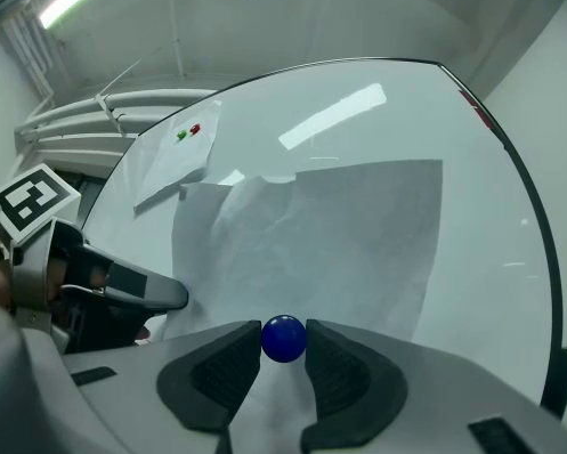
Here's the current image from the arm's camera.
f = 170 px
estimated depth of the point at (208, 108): 423mm
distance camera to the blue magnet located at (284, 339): 98mm
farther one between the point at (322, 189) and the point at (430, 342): the point at (322, 189)
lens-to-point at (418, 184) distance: 142mm
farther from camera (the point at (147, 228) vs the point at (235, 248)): the point at (147, 228)
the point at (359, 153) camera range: 181mm
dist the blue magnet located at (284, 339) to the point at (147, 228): 280mm
